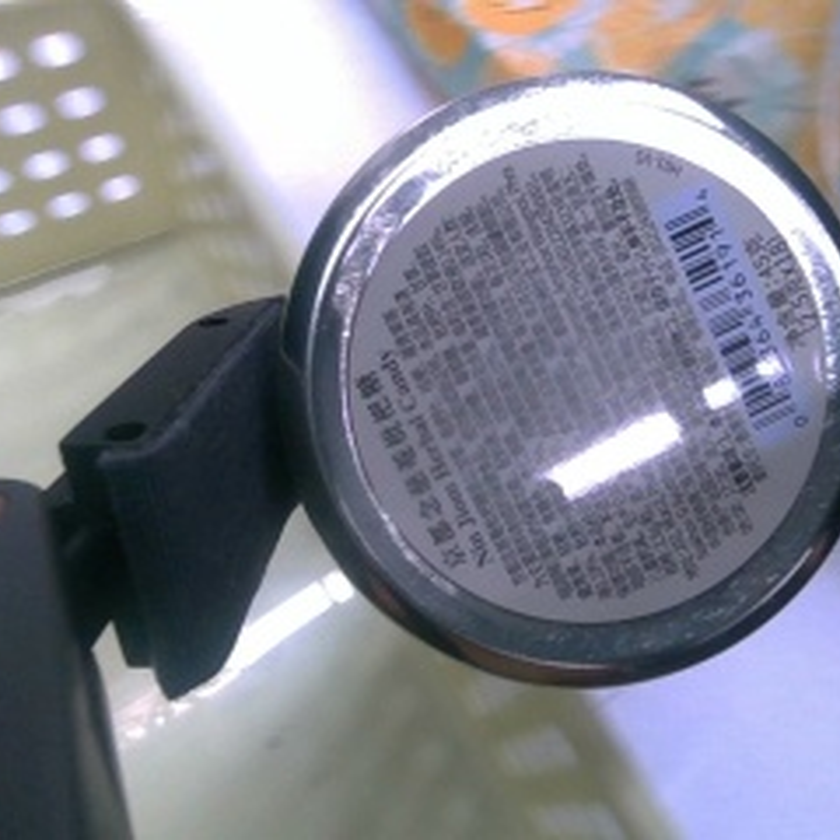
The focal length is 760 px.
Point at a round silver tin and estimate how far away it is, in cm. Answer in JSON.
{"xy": [572, 418], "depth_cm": 8.1}
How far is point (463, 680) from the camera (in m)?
0.180
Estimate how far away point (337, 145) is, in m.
0.275
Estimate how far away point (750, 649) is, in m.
0.220
